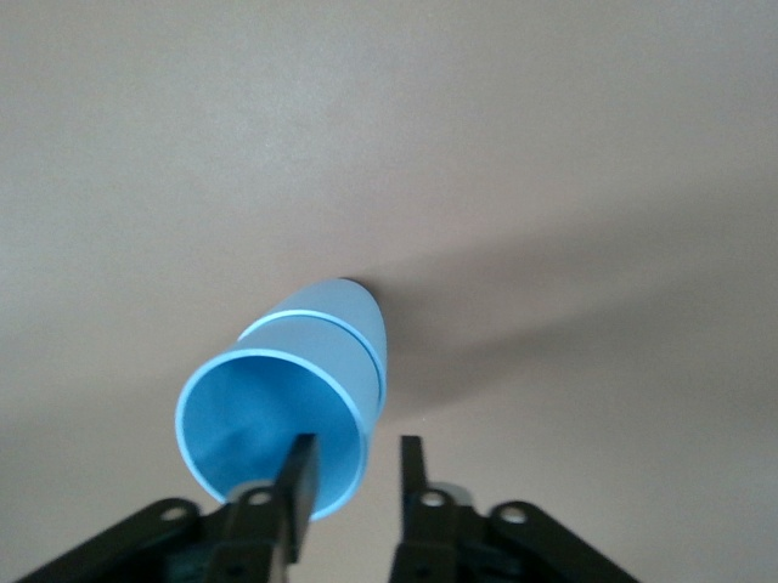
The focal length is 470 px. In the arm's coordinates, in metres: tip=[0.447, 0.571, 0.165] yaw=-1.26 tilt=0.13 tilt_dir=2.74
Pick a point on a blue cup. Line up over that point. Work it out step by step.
Blue cup: at (304, 389)
Going straight down, the gripper lands at: (366, 441)
Error right in the image ≈ -0.042 m
Error up in the image ≈ -0.009 m (measured in the arm's xy plane; from this camera angle, the point appears above the landing spot)
Image right, in the arm's axes = (cos(yaw), sin(yaw)) = (cos(-1.26), sin(-1.26)) = (0.306, -0.952)
Image up, in the arm's axes = (-sin(yaw), cos(yaw)) = (0.952, 0.306)
Move = error right × image right + error up × image up = -0.042 × (0.306, -0.952) + (-0.009) × (0.952, 0.306) = (-0.021, 0.037) m
Target = tip + move = (0.447, 0.571) + (-0.021, 0.037) = (0.426, 0.608) m
Distance to move = √((-0.021)² + 0.037²) = 0.043 m
Lined up before the move (within 0.02 m)? 0.043 ≥ 0.02, so no
